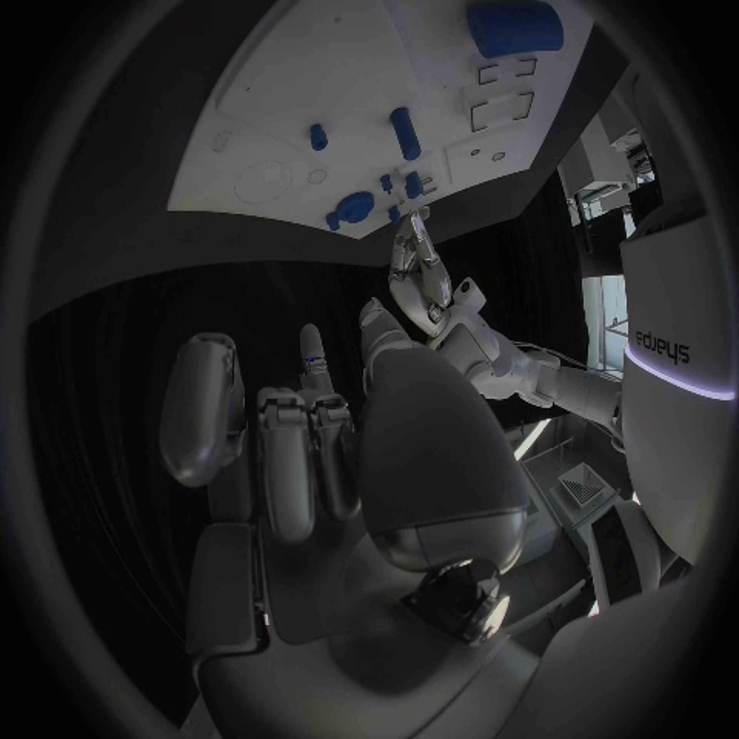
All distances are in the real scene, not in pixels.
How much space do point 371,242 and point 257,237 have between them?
1.028ft

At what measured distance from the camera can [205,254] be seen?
0.24m

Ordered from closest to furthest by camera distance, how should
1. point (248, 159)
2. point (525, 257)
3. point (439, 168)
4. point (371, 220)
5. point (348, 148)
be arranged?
point (248, 159), point (348, 148), point (439, 168), point (371, 220), point (525, 257)

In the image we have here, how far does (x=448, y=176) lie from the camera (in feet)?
0.84

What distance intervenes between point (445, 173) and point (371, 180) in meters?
0.12

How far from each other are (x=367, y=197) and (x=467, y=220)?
0.42 metres

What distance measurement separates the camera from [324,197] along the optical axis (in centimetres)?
24.1

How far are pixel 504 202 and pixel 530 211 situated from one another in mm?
1041

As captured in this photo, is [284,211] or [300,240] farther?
[300,240]

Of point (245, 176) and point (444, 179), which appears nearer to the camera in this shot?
point (245, 176)

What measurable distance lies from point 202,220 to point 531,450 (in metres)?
2.74

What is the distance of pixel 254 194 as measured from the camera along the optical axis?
0.18 m

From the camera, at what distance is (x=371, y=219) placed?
361 mm

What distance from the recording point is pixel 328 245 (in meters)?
0.43

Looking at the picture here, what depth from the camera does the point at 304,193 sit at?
0.21 meters

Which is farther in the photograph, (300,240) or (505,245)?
(505,245)

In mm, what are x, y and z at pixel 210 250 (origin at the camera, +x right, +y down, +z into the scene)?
(-225, -140, 234)

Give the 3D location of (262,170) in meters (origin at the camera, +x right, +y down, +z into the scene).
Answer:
(-0.098, -0.155, 0.151)

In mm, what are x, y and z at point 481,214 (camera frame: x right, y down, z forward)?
(339, -357, 477)

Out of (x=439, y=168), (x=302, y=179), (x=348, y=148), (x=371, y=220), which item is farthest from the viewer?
(x=371, y=220)

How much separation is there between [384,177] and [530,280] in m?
1.47

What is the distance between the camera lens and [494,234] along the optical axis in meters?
1.15

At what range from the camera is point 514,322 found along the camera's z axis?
1.28 m
